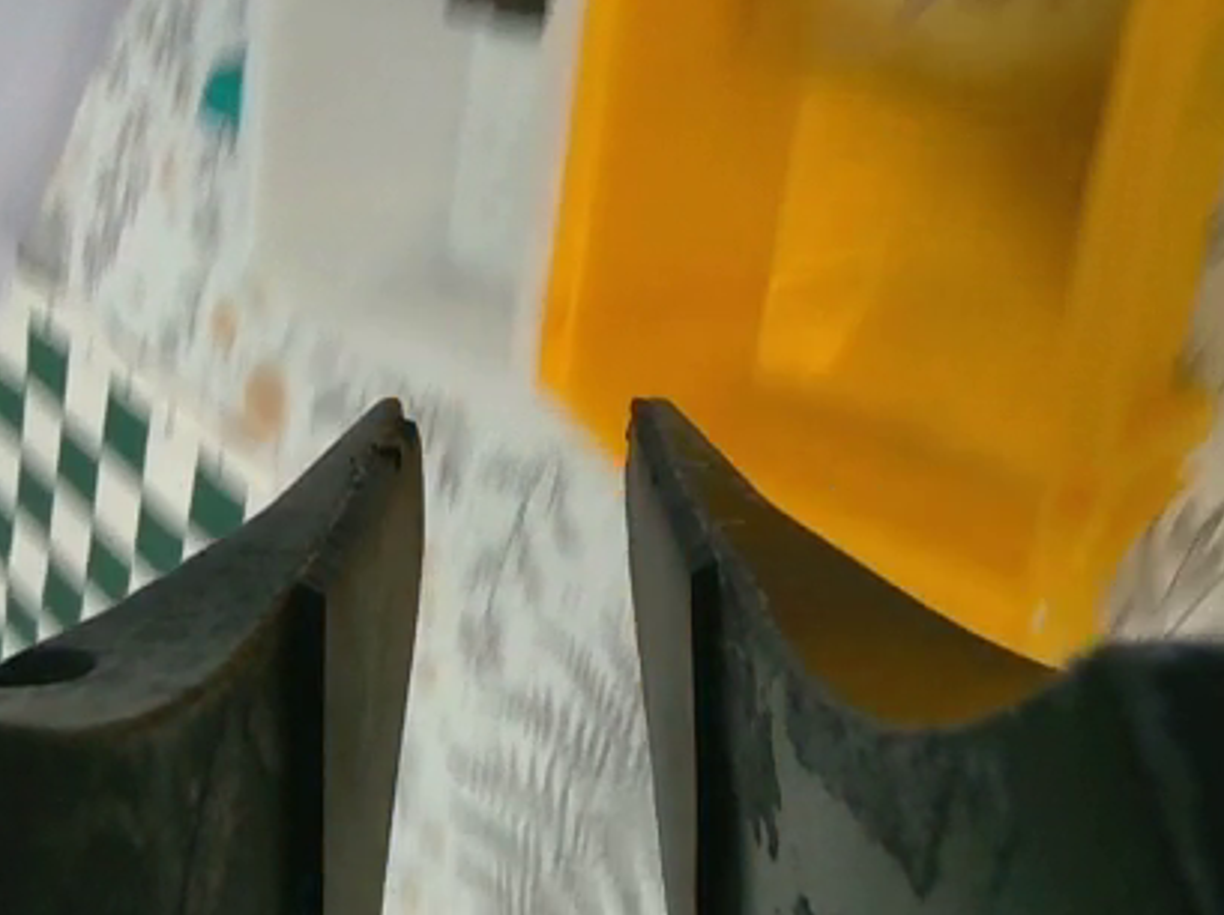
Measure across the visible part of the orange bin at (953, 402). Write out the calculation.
Actual span ≈ 12.8 cm
Edge pixels: (572, 114), (1212, 201)
Span in pixels = √((1212 - 572)² + (201 - 114)²) = 646 px
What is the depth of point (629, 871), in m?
0.393
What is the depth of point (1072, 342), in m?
0.210
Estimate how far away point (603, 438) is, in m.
0.301
